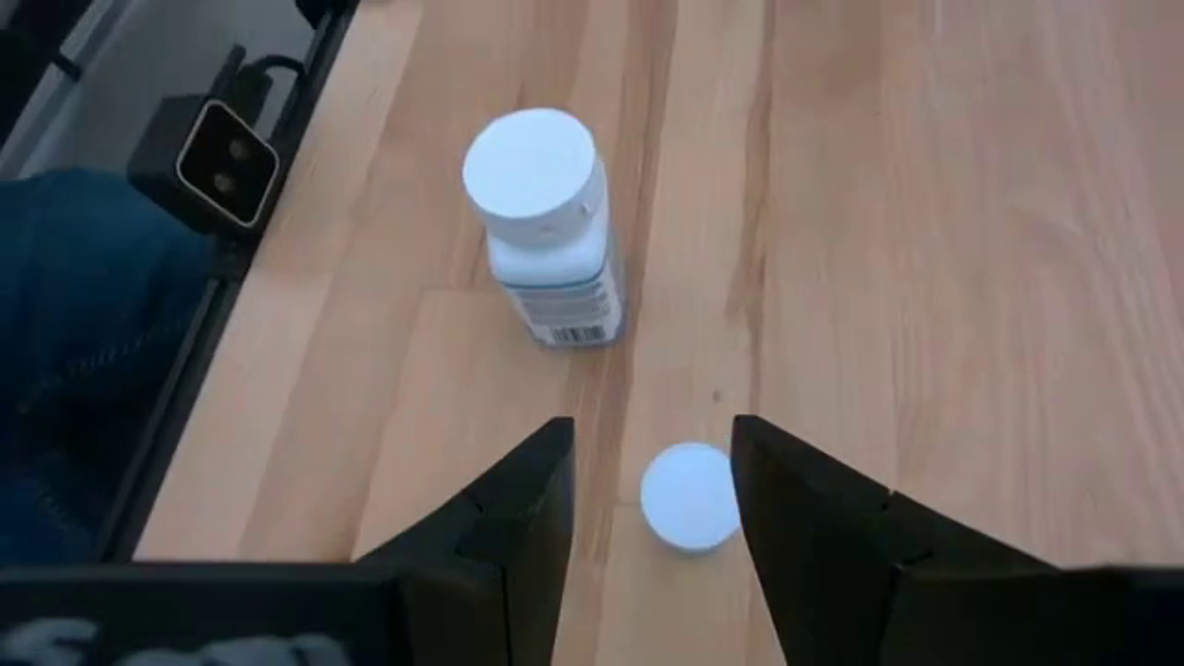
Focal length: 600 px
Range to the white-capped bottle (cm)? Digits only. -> 16.7
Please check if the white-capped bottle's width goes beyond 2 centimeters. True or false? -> true
